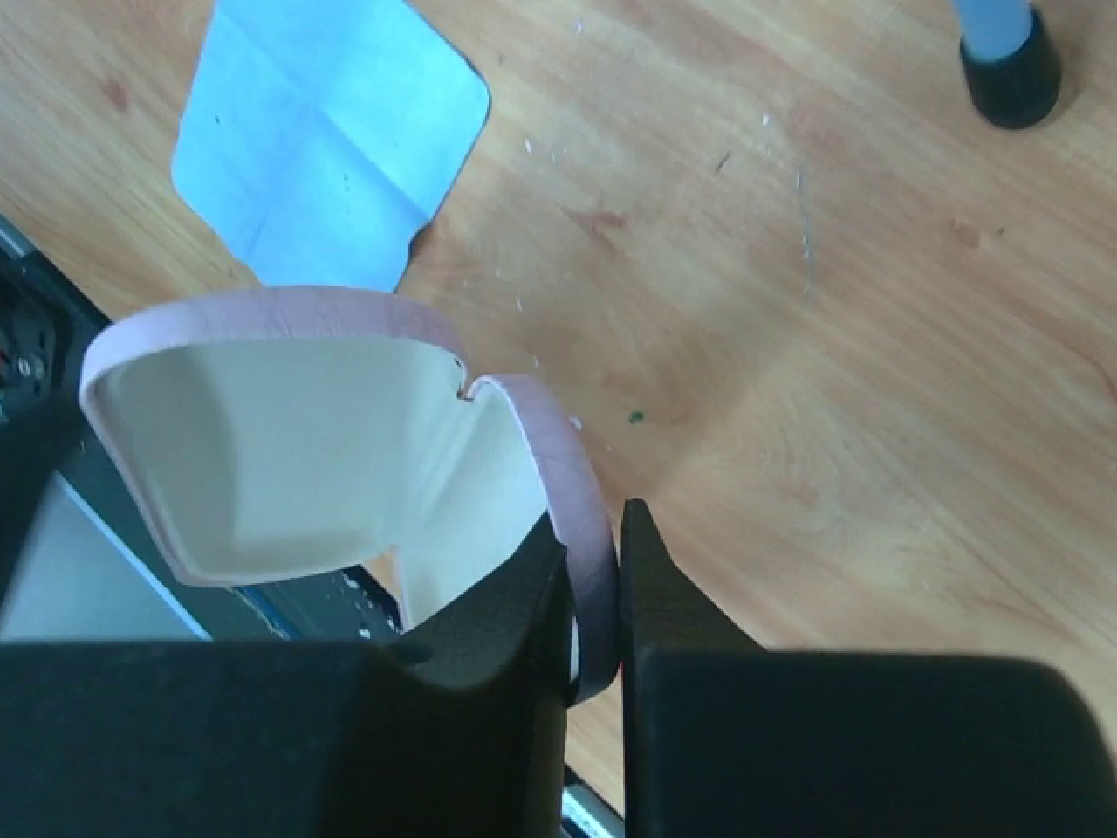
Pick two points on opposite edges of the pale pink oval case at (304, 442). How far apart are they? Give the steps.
True size: about 8.4 cm
Edge pixels: (82, 379), (610, 531)
Size in pixels = sqrt((610 - 82)^2 + (531 - 379)^2) = 549 px
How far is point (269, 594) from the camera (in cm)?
39.2
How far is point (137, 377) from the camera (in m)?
0.120
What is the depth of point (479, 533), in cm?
17.0
